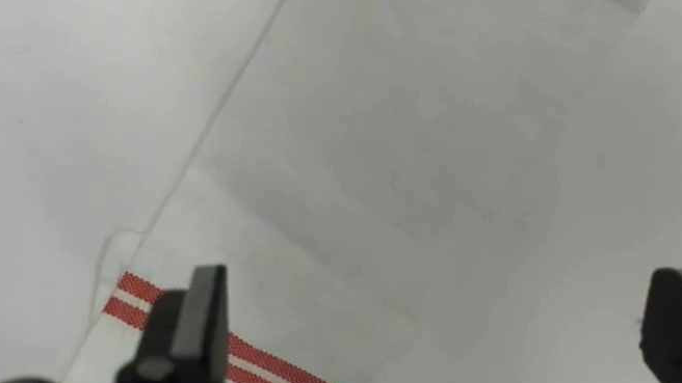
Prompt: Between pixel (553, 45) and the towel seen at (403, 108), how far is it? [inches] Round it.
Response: 3 in or so.

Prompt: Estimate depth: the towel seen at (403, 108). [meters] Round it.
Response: 0.36 m or so.

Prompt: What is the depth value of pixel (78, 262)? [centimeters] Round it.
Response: It's about 37 cm away.

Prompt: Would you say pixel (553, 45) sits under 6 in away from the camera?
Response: no

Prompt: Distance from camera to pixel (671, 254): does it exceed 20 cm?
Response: yes

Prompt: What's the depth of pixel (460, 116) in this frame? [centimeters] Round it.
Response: The camera is 37 cm from pixel (460, 116).

